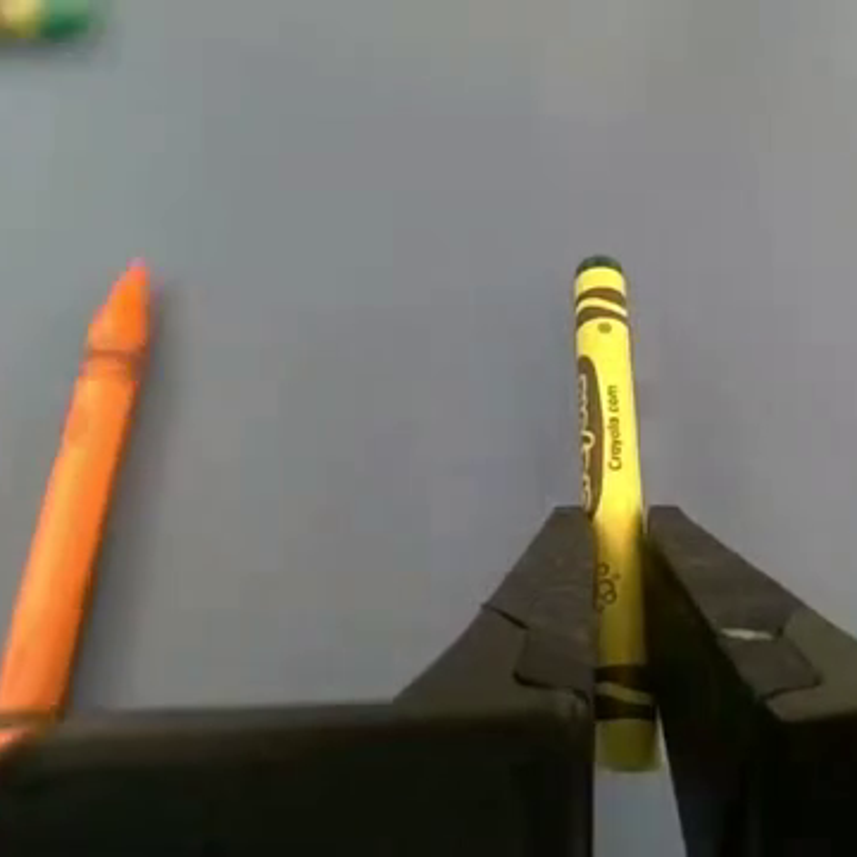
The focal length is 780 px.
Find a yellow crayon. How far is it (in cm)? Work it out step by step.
Location: (605, 377)
Opposite edges: (596, 257), (629, 771)
Apparent span = √((629 - 596)² + (771 - 257)²) = 515 px
True span ≈ 7.6 cm
Distance from the camera = focal length × true span / apparent span = 780 × 7.6 / 515 = 11.5 cm
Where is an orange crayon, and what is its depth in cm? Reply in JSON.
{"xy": [65, 539], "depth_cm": 11.8}
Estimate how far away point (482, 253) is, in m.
0.161
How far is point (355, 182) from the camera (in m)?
0.167
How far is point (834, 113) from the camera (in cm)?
19.4
